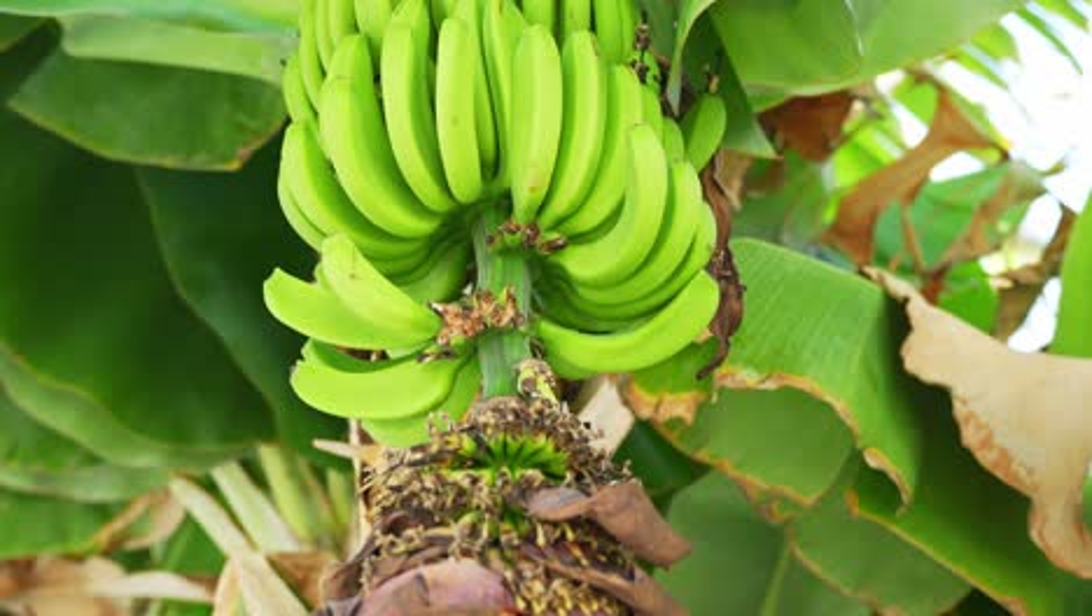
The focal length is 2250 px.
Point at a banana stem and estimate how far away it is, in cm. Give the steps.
Location: (498, 283)
Endpoints: (495, 204), (505, 395)
Size in pixels = √((505 - 495)² + (395 - 204)²) = 191 px
Physical size ≈ 14.4 cm
Distance from the camera = focal length · physical size / size in pixels = 2250 · 14.4 / 191 = 169.6 cm
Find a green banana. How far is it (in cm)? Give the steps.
Location: (367, 145)
Endpoints: (334, 52), (400, 236)
Size in pixels = √((400 - 334)² + (236 - 52)²) = 195 px
Physical size ≈ 15.0 cm
Distance from the camera = focal length · physical size / size in pixels = 2250 · 15.0 / 195 = 173.1 cm
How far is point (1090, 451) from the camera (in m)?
1.982
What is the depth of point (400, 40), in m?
1.734
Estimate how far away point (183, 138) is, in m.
2.259
